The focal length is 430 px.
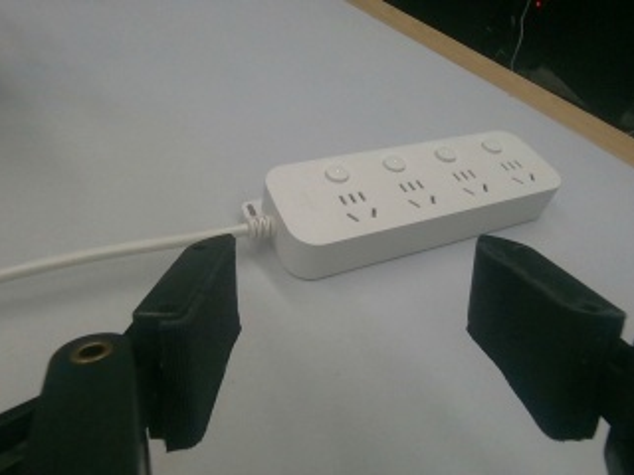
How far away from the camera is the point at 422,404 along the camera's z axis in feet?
0.689

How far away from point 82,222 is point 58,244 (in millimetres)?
19

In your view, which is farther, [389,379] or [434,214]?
[434,214]

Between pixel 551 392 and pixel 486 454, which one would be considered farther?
pixel 486 454

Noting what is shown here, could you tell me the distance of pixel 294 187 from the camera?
0.827 feet

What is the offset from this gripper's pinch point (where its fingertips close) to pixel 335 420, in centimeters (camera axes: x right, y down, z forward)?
(0.3, 7.8, 8.5)

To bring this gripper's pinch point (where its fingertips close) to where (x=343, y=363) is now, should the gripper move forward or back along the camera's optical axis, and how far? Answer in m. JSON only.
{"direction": "forward", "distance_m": 0.105}

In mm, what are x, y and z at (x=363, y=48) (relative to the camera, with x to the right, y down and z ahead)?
(50, -203, 462)

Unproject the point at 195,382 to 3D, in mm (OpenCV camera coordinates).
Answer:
(-20, 24, 71)

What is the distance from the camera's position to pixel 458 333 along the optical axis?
0.240 metres

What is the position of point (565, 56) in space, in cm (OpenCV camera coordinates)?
(102.9, -75.2, 179.7)

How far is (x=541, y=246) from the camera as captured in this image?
29.8 centimetres

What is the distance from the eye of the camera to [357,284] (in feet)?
0.825

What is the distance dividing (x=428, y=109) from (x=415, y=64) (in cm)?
8.9

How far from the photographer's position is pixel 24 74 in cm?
34.0

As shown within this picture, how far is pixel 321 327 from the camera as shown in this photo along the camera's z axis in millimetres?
229

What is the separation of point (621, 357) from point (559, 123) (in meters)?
0.408

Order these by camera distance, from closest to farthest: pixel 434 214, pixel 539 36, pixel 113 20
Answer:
1. pixel 434 214
2. pixel 113 20
3. pixel 539 36

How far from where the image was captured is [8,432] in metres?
0.057

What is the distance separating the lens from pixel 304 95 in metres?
0.381

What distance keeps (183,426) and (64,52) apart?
409 millimetres

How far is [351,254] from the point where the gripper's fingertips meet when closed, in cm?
13.2

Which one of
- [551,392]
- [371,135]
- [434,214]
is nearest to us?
[551,392]

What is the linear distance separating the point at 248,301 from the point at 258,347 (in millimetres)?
27

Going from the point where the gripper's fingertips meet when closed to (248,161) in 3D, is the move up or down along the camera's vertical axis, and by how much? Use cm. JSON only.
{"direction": "up", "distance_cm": 6.2}

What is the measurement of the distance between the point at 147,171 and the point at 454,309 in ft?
0.706

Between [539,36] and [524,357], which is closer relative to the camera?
[524,357]
